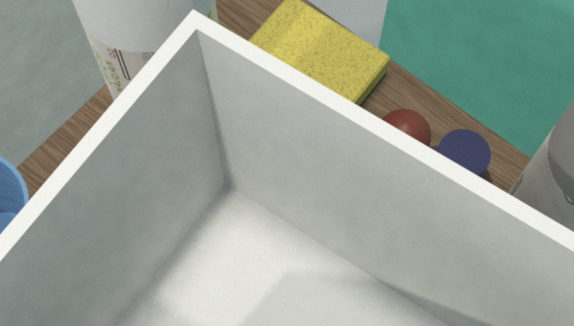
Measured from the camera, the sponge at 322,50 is 644 millimetres away.
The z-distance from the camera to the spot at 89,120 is 651 millimetres.
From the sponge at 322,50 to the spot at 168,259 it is 205 millimetres.
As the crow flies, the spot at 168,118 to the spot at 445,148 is 159 millimetres.
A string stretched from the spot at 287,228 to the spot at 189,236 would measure 75 millimetres.
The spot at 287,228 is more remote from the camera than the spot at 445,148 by 155 millimetres.
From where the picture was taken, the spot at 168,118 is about 460 millimetres away.
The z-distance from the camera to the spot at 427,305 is 573 millimetres.
